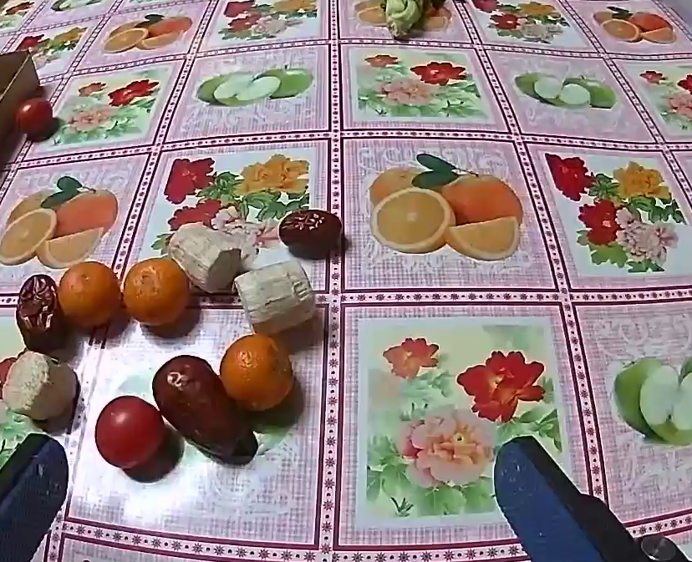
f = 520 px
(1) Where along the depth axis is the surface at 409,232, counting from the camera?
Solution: Somewhere near 282 mm.
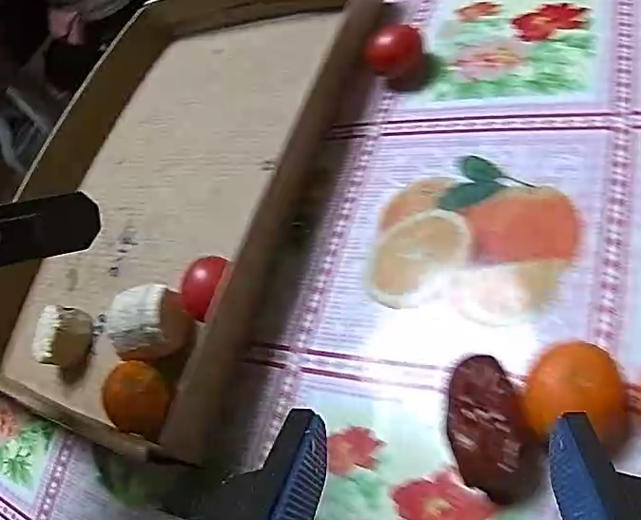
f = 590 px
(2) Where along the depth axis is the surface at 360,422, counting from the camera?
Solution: Somewhere near 217 mm.
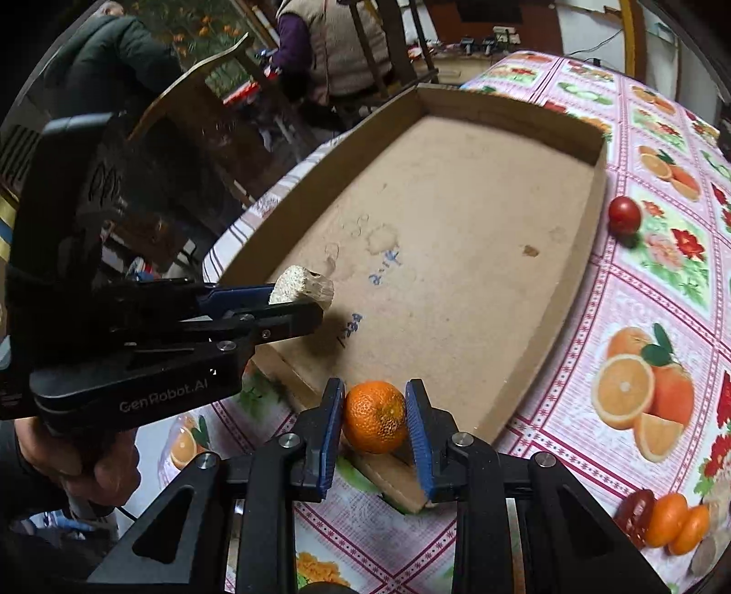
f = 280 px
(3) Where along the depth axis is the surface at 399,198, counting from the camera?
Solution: Somewhere near 215 mm.
